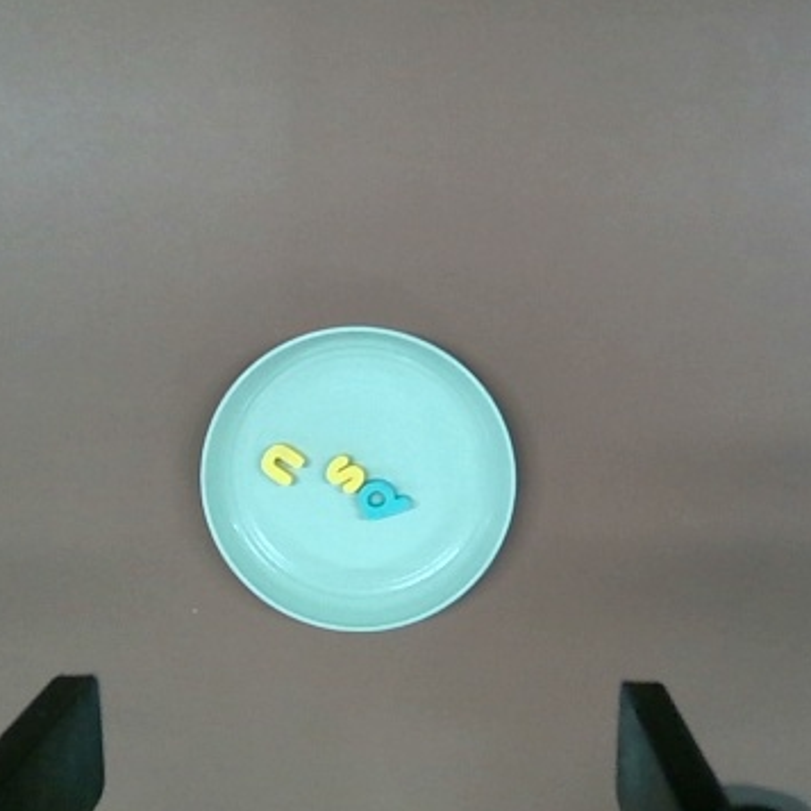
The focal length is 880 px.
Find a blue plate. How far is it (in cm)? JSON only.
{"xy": [378, 557], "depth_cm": 58.3}
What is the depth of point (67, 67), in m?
0.542
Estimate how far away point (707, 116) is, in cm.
54.3
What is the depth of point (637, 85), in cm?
54.1
